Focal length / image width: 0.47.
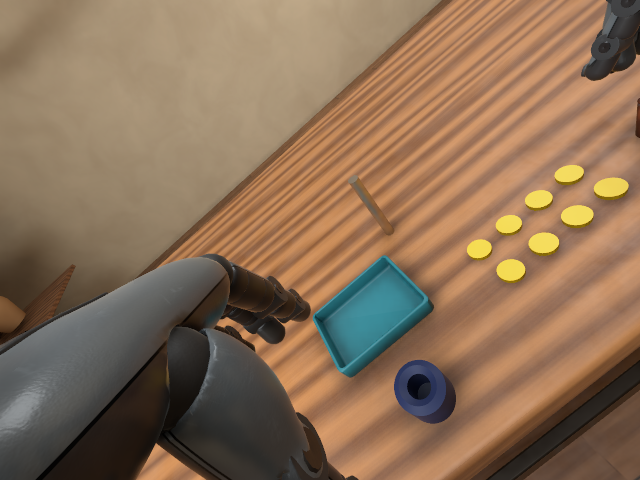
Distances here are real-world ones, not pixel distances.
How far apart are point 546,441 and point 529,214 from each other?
600mm

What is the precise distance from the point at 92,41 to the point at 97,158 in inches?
34.29

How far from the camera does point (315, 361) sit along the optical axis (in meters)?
0.469

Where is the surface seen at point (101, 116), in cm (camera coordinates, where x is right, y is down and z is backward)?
(-175.7, -99.3, -253.2)

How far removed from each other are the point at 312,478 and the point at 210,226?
3.173 ft

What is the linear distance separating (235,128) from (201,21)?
0.833 meters

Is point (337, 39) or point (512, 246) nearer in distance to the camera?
point (512, 246)

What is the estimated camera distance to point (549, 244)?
1.223ft

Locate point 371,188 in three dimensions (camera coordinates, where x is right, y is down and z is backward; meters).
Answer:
(0.105, -0.105, -0.639)

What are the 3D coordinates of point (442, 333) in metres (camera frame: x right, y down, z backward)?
(0.151, 0.115, -0.388)

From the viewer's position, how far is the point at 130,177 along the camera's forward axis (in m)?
2.824

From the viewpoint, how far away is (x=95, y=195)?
2.793m

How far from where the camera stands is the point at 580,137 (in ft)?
1.442

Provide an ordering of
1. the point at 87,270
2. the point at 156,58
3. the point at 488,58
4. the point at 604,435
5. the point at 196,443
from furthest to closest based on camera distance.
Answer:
1. the point at 87,270
2. the point at 156,58
3. the point at 604,435
4. the point at 488,58
5. the point at 196,443

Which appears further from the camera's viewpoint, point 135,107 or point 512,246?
point 135,107

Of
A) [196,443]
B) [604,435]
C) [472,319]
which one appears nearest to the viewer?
[196,443]

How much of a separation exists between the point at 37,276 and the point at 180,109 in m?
2.072

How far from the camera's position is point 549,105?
1.656ft

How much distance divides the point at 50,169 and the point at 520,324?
132.62 inches

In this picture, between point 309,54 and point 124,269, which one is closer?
point 309,54

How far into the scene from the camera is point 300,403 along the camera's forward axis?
0.442 meters

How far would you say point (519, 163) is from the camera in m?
0.472

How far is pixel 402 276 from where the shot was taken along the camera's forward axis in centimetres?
44.2
